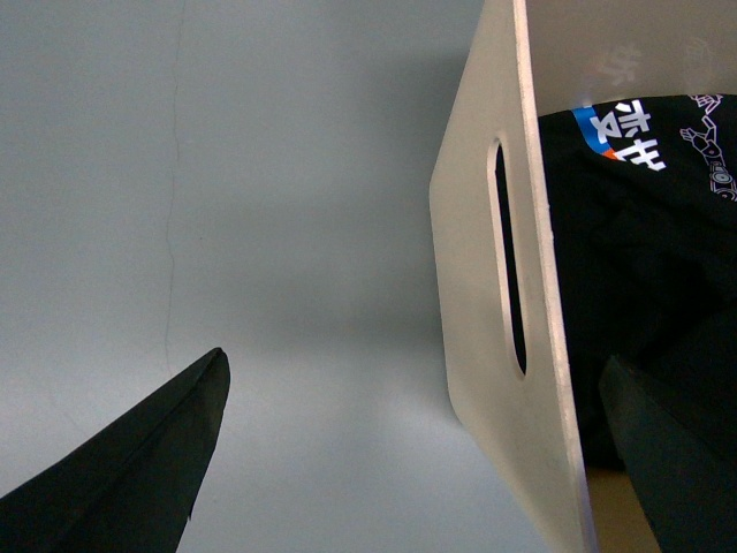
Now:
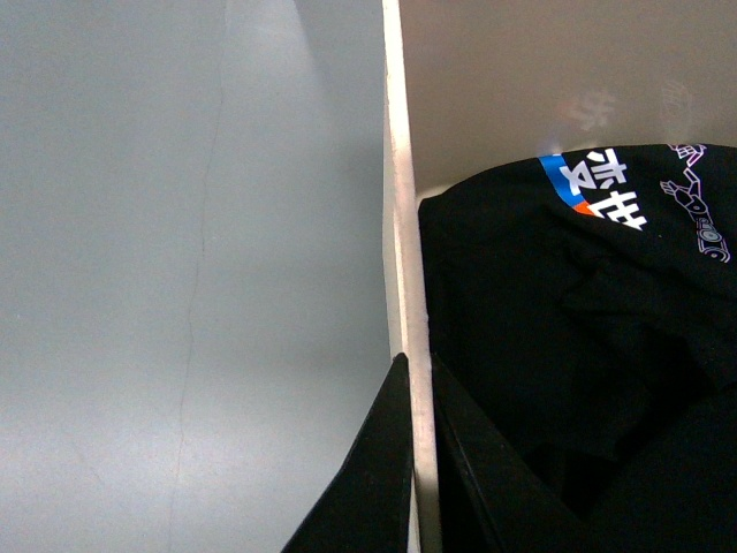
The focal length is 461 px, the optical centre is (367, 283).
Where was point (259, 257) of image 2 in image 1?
[257, 130]
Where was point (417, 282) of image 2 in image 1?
moved
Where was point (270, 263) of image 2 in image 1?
[270, 137]
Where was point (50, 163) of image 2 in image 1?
out of view
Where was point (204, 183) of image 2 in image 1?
[181, 39]
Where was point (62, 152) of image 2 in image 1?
out of view
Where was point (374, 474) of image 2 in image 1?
on the gripper
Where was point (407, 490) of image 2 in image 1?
on the gripper
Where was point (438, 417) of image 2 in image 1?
on the gripper
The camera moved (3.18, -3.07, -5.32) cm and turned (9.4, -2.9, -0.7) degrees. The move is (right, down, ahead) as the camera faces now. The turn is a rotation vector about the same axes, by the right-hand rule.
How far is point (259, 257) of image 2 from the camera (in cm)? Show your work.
Same point in image 1: (257, 130)
Lens distortion: small
With the camera's turn undone = (257, 130) rotated by (-9.4, 2.9, 0.7) degrees = (287, 210)
Parallax in y = 210 - 257 = -47 px
Pixels from centre = 210 - 283 = -73 px
Depth = (focal length * move down - pixels from centre * move ahead) / parallax = (461 * (-3.07) - (-73) * (-5.32)) / (-47) = (-1415.27 - 388.36) / (-47) = -1803.63 / (-47) = 38.4 cm
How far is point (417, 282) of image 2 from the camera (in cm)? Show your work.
Same point in image 1: it moved, so can't triangulate
Depth by eye ≈ 8.3 cm
